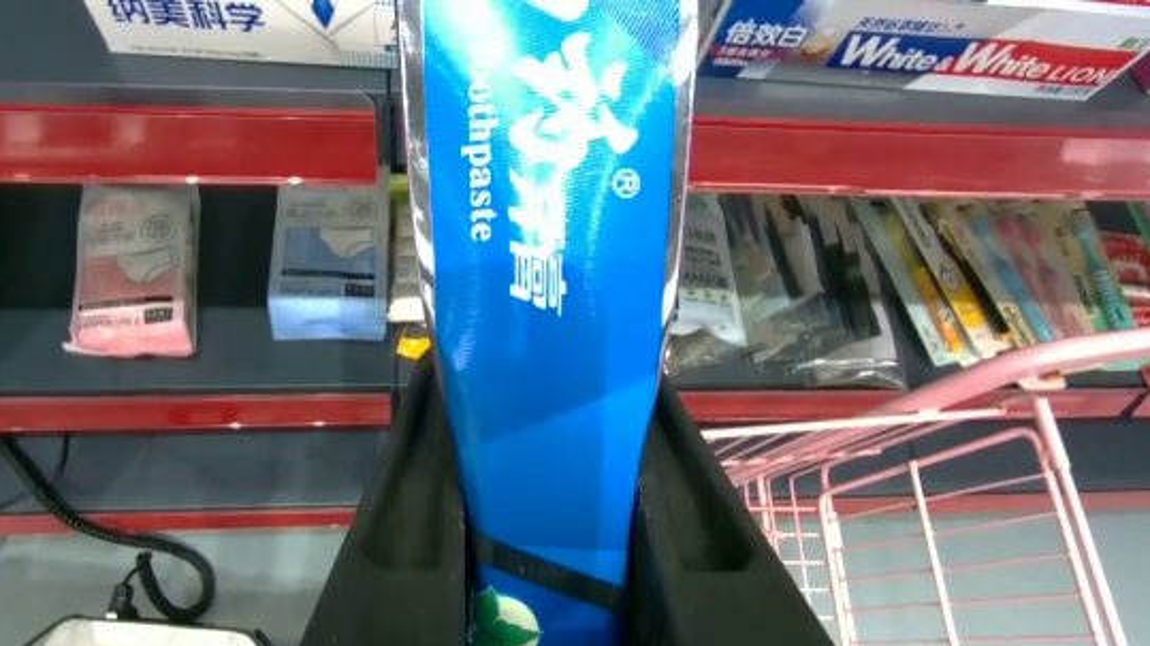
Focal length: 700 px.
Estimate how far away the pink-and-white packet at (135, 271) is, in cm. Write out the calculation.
Actual span ≈ 11.8 cm
Endpoints: (77, 270), (194, 272)
Span in the image = sqrt((194 - 77)^2 + (272 - 270)^2) = 117 px
Depth = focal length * actual span / span in the image = 700 * 11.8 / 117 = 70.6 cm
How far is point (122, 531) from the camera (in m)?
1.074
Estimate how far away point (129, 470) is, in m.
1.049
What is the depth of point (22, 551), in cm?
109.8
